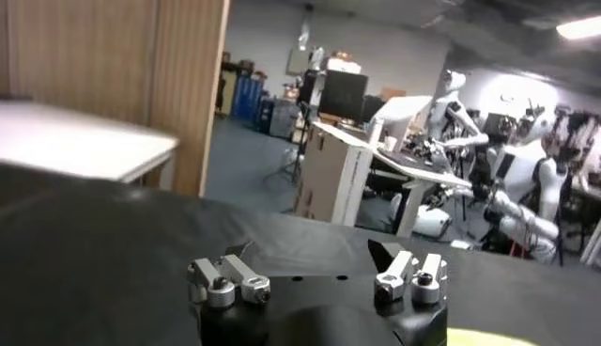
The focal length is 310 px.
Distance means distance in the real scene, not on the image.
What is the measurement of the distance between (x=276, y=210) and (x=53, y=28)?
1799 millimetres

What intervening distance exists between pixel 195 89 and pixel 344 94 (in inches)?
54.53

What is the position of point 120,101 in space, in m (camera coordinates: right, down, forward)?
(-0.776, -0.313, 1.317)

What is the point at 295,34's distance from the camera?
5.50m

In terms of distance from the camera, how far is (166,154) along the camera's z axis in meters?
0.96

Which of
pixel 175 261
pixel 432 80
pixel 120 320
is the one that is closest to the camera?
pixel 120 320

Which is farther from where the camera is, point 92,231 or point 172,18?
point 172,18

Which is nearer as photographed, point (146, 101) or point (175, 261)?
point (175, 261)

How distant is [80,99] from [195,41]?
613mm

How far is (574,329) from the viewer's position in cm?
40.7

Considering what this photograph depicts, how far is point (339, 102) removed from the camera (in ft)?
7.51

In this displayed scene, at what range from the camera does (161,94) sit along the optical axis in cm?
128.8

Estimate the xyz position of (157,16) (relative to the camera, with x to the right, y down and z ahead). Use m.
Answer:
(-0.578, -0.632, 1.230)

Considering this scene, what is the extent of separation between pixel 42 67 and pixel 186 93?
2.008 feet

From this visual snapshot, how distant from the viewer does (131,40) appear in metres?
1.26

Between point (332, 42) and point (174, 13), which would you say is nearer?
point (174, 13)

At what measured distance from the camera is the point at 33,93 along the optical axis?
1229 millimetres

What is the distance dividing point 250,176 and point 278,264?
2882 mm

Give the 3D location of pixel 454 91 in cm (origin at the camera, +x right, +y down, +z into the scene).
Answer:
(138.3, -74.4, 277.7)

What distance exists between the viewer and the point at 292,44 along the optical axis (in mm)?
5544

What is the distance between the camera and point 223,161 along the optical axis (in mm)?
3564

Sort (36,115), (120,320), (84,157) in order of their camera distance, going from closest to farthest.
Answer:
(120,320) < (84,157) < (36,115)

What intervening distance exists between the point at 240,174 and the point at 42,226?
2841 mm
